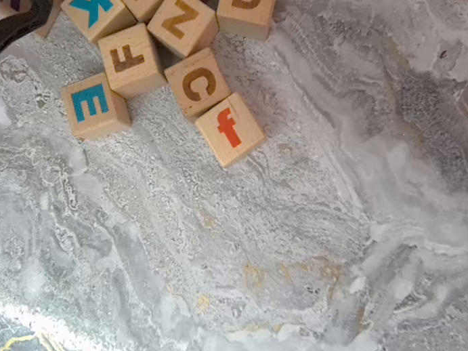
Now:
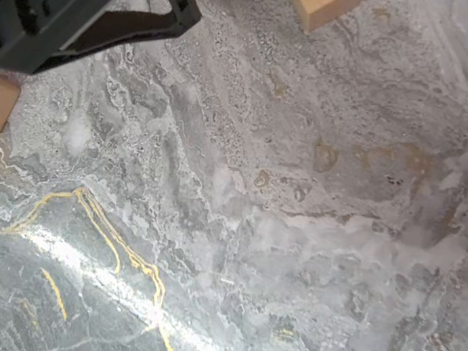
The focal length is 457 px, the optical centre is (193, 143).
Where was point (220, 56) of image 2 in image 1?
[154, 196]
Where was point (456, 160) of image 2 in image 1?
[359, 266]
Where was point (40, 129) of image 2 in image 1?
out of view
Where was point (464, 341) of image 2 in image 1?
out of view
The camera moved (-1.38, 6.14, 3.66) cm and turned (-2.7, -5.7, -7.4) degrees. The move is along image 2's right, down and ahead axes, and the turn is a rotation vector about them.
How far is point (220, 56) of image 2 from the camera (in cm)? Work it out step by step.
In image 1: (154, 196)
Lens distortion: small, but non-square pixels can throw off triangulation
Depth ≈ 25.5 cm
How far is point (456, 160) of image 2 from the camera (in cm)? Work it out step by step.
In image 1: (359, 266)
Lens distortion: small, but non-square pixels can throw off triangulation
Depth ≈ 22.5 cm
